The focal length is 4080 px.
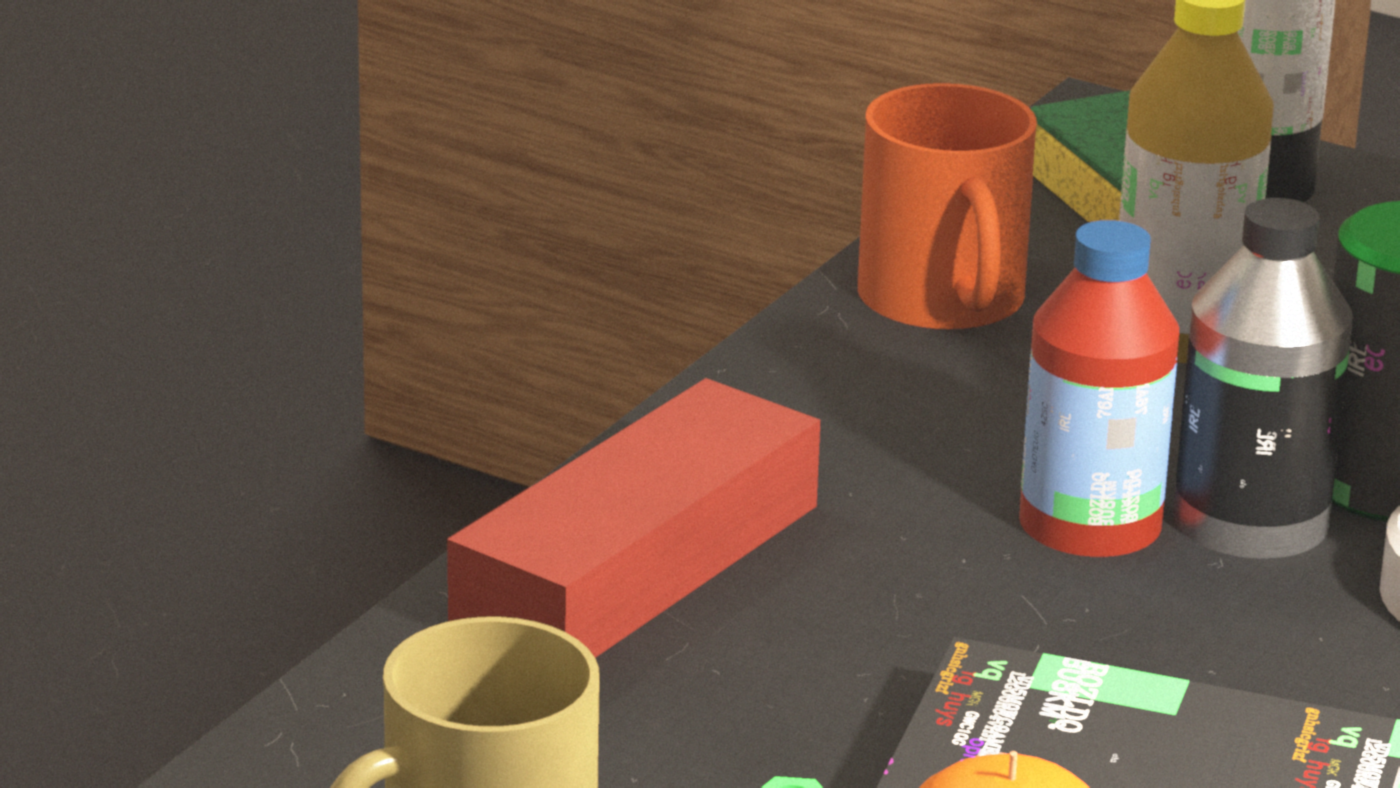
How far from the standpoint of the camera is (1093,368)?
5.395ft

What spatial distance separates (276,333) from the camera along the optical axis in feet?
11.641

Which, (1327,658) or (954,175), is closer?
(1327,658)

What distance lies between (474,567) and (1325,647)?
0.340m

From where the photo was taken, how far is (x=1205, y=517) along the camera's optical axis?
66.47 inches

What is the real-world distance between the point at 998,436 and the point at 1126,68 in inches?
44.60

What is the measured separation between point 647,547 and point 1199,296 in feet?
0.830

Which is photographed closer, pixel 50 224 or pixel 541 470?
pixel 541 470

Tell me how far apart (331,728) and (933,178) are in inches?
16.92

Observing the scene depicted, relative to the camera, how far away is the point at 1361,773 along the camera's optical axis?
149.9 centimetres

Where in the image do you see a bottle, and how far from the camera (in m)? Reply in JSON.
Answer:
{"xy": [1196, 152], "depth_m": 1.790}

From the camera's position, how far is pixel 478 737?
4.434 ft

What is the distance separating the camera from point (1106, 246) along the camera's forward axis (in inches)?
64.57

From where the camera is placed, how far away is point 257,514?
3270 mm

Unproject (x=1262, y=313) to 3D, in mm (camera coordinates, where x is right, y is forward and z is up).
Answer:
(226, 1643, 32)

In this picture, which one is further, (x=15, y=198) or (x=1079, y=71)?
(x=15, y=198)

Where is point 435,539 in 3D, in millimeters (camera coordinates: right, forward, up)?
(-210, 3242, -116)

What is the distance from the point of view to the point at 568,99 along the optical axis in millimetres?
3134

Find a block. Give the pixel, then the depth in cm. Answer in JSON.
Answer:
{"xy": [640, 517], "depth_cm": 162.1}
